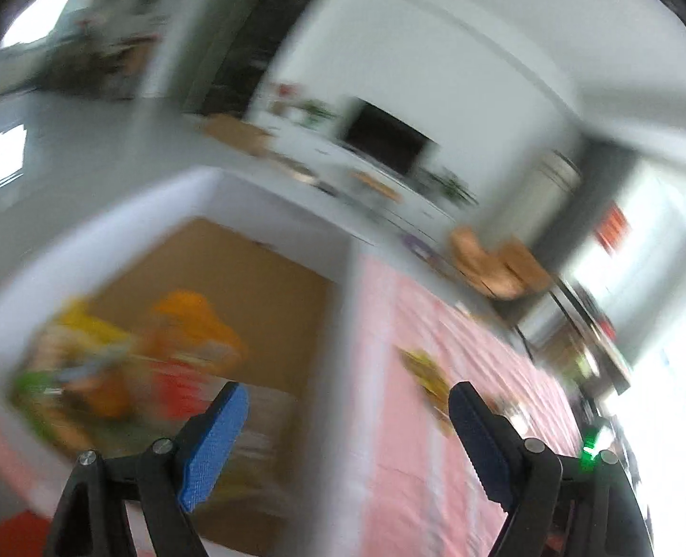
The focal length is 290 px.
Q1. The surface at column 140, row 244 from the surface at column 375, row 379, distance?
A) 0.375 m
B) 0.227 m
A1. A) 0.375 m

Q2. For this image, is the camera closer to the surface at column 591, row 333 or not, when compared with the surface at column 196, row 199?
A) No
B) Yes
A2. A) No

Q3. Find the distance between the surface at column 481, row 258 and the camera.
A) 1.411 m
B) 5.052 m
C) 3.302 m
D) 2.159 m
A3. D) 2.159 m

